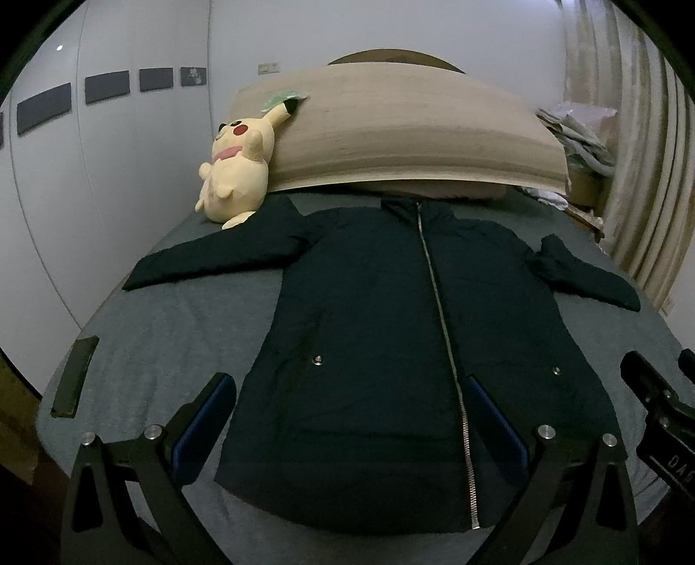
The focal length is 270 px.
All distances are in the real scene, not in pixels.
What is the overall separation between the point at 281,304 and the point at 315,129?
21.77 inches

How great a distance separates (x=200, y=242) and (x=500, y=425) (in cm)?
55.0

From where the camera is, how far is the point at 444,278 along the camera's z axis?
408 millimetres

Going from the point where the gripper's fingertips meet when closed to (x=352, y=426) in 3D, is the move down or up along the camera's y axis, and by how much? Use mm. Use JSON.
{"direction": "down", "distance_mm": 86}

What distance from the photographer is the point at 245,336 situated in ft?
1.067

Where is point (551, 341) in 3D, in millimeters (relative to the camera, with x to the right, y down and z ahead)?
(294, 67, 293)

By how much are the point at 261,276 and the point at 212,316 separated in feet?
0.354

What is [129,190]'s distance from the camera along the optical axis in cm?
100.6

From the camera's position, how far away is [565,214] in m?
0.819

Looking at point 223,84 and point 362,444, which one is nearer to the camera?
point 362,444

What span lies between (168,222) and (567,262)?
1.885 meters

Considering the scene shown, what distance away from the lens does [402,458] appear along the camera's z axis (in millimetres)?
196

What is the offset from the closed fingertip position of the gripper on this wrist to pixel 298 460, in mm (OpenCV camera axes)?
(-41, 109, 66)

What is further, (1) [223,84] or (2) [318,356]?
(1) [223,84]

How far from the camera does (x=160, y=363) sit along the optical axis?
0.280 m

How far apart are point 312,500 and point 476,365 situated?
220 mm

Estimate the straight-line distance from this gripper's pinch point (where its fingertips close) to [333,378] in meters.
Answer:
0.146

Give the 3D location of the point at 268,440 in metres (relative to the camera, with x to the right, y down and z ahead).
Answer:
(-0.070, 0.133, 0.211)

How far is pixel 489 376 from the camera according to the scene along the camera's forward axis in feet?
0.840

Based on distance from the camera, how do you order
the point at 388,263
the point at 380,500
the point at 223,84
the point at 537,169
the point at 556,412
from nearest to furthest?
the point at 380,500
the point at 556,412
the point at 388,263
the point at 537,169
the point at 223,84

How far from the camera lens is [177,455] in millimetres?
58

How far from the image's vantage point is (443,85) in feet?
1.987

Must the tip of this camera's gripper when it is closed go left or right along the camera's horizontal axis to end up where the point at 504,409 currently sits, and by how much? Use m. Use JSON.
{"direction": "right", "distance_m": 0.057}

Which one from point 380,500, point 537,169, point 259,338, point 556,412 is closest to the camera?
point 380,500

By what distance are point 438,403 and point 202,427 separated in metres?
0.227

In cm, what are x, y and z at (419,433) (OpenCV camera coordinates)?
(6.8, 12.9, 21.6)

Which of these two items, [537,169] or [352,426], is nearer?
[352,426]
